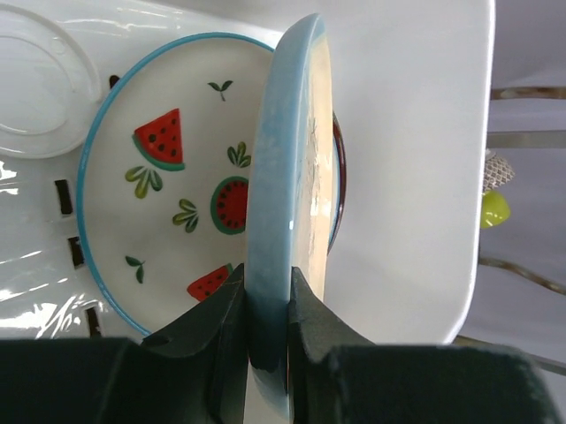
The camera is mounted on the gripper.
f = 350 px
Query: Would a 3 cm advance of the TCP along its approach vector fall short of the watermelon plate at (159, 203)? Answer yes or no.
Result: yes
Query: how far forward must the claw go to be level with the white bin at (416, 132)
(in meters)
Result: The white bin at (416, 132) is 0.178 m ahead.
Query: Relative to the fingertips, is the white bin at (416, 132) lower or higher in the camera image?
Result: The white bin at (416, 132) is higher in the camera image.
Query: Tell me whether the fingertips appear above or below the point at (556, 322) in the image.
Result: In the image, the fingertips are above the point at (556, 322).
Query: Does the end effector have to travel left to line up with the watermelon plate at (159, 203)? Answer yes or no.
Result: yes
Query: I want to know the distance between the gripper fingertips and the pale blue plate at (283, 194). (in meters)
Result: Around 0.058 m to the pale blue plate at (283, 194).
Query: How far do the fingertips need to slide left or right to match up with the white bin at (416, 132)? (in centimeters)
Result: Something like 12.4 cm right.
